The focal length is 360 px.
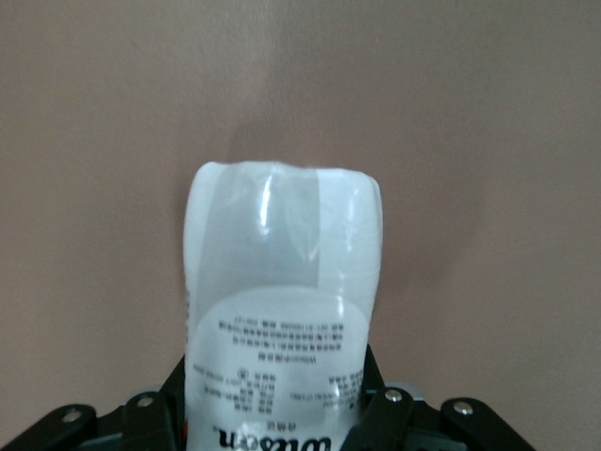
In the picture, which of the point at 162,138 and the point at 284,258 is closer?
the point at 284,258

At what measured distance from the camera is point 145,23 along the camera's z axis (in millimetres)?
161

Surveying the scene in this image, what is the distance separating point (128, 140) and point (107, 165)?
0.01 m

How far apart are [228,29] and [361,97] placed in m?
0.07

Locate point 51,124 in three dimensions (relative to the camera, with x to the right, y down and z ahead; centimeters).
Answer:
(-11.7, -4.8, 16.7)

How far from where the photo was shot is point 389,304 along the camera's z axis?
18.2 centimetres

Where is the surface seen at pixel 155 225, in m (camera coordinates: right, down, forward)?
(-0.070, 0.000, 0.173)

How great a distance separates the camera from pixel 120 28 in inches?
6.36

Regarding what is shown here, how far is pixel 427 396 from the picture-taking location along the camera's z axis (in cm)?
19.2

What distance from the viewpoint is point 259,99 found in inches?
6.60

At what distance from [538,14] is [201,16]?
152mm

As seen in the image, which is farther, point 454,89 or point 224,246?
point 454,89

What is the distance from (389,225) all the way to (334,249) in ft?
0.24

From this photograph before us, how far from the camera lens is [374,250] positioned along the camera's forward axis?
121 mm

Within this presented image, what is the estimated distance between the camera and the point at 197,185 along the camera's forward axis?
0.391 ft

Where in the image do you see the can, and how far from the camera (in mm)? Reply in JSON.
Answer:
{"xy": [282, 311], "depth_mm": 108}

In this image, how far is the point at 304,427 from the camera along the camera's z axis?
0.355 ft

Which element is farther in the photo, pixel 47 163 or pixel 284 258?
pixel 47 163
